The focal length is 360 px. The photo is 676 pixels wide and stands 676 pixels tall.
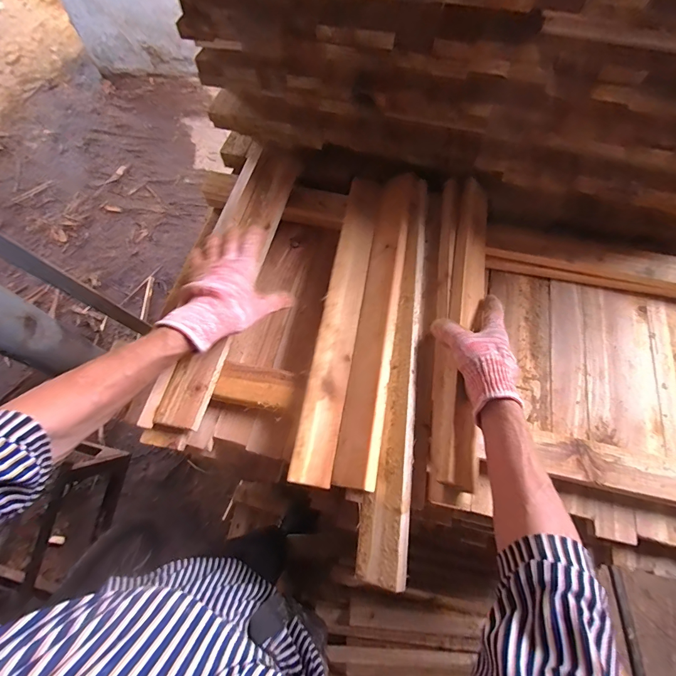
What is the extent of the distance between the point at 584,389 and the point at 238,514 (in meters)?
1.170

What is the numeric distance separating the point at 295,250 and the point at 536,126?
0.416 metres

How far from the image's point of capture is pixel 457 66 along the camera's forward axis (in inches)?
18.78

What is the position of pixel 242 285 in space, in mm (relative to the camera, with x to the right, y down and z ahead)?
(-114, -63, 427)

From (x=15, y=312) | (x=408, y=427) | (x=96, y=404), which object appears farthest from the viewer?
(x=15, y=312)

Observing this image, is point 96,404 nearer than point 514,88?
Yes

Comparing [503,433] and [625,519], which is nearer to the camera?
[503,433]

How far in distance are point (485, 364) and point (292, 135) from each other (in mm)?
530

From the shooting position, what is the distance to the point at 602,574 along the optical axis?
169.9 cm

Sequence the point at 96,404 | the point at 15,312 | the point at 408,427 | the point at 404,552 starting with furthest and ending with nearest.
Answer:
the point at 15,312 > the point at 408,427 > the point at 404,552 > the point at 96,404

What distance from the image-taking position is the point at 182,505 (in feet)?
6.470

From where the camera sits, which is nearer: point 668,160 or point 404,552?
point 404,552

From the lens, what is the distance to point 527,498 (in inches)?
12.33

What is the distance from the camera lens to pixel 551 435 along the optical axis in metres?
0.473

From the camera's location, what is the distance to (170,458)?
2.060 meters

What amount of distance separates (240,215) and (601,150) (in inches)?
22.14

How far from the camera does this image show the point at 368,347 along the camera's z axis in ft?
1.609

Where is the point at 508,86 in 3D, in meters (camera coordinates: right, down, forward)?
(0.233, -0.345, 0.491)

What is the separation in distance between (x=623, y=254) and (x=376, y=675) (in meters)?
1.117

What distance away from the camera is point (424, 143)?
596mm

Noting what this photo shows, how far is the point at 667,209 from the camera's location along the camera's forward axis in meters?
0.587

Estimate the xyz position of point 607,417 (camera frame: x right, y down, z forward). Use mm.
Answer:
(391, 116, 520)

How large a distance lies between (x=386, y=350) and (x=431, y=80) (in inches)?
14.96
